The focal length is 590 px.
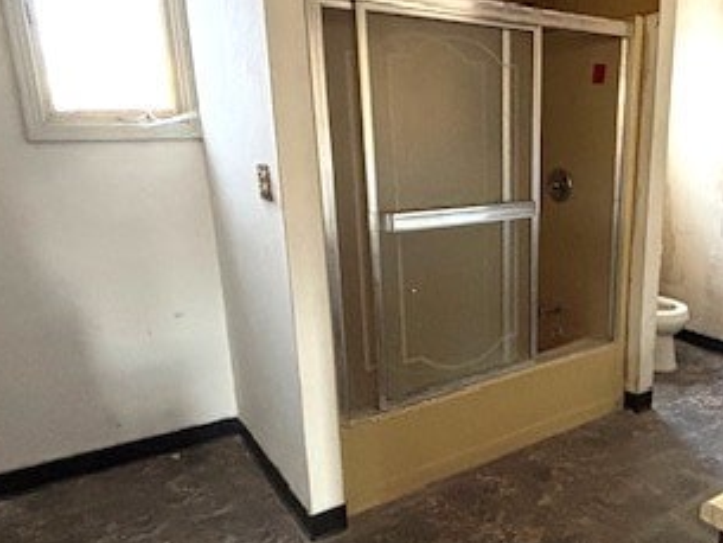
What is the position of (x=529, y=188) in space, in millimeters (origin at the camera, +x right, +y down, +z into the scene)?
(751, -359, 2483)

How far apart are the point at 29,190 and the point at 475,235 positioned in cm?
158

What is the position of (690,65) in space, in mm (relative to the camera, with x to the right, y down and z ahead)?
(1882, -1177, 3070)

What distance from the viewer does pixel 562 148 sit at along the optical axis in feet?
9.11

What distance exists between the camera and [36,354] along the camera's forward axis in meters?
2.46

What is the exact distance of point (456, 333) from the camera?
252 centimetres

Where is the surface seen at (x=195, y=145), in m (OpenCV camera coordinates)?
(-0.58, -0.48, 2.52)

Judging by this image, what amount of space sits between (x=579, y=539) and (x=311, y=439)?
3.00ft

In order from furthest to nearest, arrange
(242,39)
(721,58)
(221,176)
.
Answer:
(721,58), (221,176), (242,39)

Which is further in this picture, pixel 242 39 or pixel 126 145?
pixel 126 145

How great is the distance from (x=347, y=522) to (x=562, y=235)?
1678mm

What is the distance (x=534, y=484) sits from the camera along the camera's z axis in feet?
6.84

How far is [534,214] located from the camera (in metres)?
2.41

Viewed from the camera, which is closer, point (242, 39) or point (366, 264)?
point (242, 39)

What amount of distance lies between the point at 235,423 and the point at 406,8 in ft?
6.02

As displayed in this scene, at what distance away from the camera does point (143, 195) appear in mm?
2501

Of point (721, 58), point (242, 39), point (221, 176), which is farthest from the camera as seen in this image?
point (721, 58)

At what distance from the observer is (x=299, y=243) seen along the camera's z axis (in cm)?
181

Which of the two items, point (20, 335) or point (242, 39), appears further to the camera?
point (20, 335)

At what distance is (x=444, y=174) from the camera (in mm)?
2421

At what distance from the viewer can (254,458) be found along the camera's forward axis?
98.9 inches

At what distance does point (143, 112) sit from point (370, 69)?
34.3 inches

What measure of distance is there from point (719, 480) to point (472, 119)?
1.72 metres
